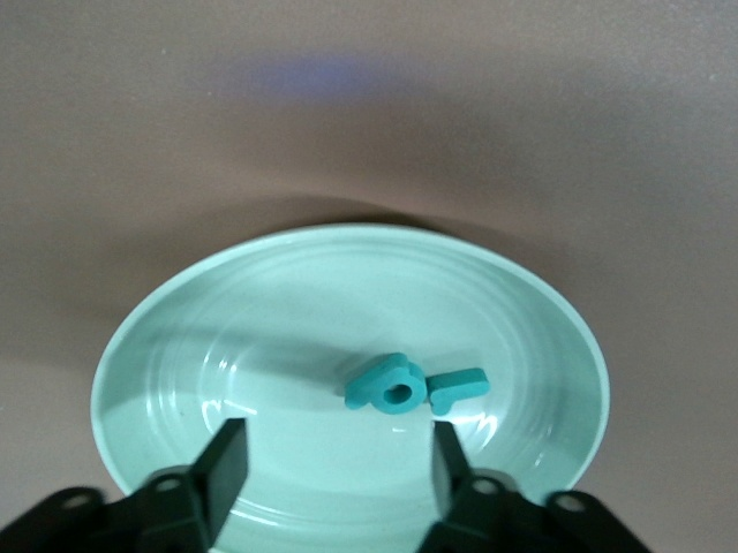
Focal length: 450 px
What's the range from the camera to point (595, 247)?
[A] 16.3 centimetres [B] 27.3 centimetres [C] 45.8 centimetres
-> [A] 16.3 centimetres
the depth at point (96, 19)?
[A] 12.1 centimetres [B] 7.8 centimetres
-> [A] 12.1 centimetres
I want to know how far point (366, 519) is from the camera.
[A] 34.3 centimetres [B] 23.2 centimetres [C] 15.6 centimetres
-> [B] 23.2 centimetres
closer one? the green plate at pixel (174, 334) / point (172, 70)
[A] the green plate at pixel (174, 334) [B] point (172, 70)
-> [B] point (172, 70)
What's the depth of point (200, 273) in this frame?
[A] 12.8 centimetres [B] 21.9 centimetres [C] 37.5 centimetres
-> [A] 12.8 centimetres
